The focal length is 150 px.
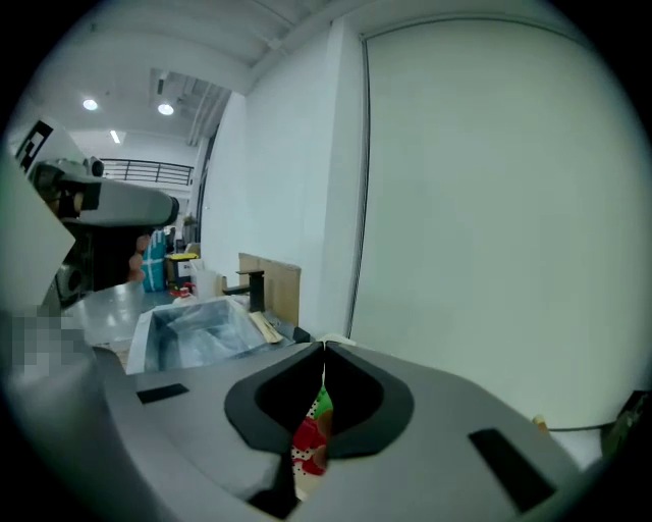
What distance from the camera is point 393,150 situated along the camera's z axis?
499 millimetres

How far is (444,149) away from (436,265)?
0.418 m

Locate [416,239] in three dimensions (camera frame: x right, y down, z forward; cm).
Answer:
(31.0, -8.8, 48.5)

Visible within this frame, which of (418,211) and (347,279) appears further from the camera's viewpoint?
(347,279)

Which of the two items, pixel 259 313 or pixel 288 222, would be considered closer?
pixel 259 313

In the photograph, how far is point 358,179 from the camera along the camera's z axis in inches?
22.79

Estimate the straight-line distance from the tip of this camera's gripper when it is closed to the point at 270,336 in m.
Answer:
0.376

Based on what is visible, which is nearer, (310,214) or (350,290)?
(310,214)

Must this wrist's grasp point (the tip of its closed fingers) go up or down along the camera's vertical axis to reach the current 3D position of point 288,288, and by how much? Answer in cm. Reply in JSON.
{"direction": "down", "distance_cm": 3.6}

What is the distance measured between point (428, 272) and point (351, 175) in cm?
45.1

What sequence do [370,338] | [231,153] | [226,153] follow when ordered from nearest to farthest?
[370,338] < [231,153] < [226,153]

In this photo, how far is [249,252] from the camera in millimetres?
847

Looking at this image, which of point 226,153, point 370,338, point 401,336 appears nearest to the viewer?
point 401,336

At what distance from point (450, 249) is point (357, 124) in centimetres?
62.0

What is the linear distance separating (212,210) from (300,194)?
1.606 m

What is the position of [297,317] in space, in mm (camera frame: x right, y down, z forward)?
(-107, 198, 549)

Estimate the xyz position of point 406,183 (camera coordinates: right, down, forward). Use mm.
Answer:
(294, -298, 486)

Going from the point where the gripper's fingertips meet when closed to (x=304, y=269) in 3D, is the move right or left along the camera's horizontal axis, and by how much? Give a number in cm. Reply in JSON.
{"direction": "left", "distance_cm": 7.1}

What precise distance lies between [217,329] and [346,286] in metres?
0.631

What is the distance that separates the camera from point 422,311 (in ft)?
1.570

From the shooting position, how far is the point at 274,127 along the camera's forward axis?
2.235 ft

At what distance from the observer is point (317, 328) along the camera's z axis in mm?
502

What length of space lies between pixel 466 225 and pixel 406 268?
0.804ft

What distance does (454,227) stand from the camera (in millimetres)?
403

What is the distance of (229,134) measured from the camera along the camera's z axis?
1.297 metres

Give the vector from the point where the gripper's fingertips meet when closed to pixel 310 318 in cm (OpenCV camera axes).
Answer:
(-5.1, 13.6, 40.8)

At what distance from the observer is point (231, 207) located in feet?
3.453
